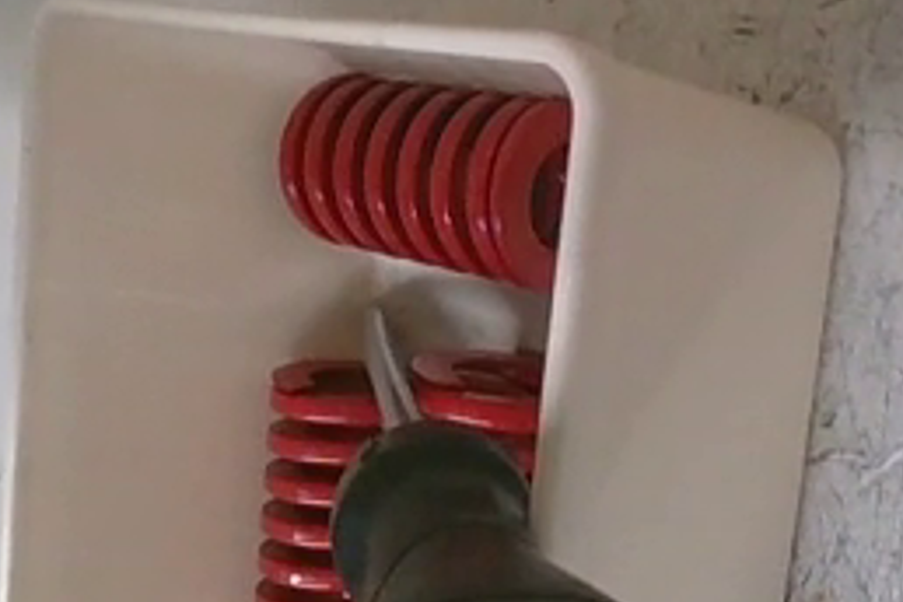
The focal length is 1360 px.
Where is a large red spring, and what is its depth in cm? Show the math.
Pixel: (432, 173)
Edge pixels: (412, 256), (433, 85)
Size in the image = √((433 - 412)² + (256 - 85)²) = 172 px
Actual size ≈ 2.7 cm
Depth = focal length × actual size / size in the image = 1360 × 2.7 / 172 = 21.3 cm
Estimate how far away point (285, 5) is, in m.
0.274
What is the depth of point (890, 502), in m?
0.195
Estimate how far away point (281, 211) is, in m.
0.242
